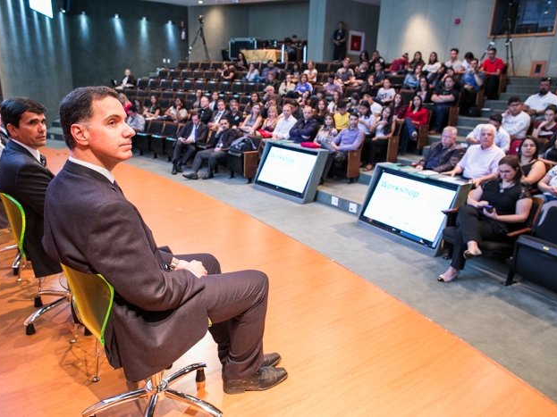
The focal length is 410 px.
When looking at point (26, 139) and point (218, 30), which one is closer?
point (26, 139)

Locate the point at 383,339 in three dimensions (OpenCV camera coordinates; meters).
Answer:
(0.58, 0.72, 2.26)

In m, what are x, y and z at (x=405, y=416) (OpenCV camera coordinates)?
(0.53, 0.88, 1.73)

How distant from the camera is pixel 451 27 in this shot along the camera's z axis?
400 inches

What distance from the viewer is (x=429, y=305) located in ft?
9.11

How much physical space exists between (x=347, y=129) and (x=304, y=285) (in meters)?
3.38

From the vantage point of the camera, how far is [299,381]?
1.90 meters

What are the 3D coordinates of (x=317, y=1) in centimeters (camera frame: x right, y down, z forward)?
(117, -616, 1218)

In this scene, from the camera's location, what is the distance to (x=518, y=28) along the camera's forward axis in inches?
365

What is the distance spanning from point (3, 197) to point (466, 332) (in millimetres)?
2675

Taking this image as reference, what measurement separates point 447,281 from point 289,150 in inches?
112

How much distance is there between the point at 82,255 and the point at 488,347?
219 cm

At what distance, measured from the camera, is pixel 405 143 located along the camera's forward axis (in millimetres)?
6217

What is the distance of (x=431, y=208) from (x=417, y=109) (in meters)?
3.26

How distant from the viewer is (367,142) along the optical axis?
19.1 feet

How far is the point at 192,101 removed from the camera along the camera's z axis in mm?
9807

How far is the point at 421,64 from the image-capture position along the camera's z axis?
8.69 m

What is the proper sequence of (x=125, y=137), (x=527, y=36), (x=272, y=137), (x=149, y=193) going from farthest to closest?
(x=527, y=36) > (x=272, y=137) > (x=149, y=193) > (x=125, y=137)

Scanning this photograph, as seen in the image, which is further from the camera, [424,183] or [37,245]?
[424,183]

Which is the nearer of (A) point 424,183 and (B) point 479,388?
(B) point 479,388

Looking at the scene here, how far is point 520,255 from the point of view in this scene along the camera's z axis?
2963 mm

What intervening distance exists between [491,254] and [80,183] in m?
3.01

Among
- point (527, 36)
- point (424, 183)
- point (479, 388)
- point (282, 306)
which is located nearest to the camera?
point (479, 388)
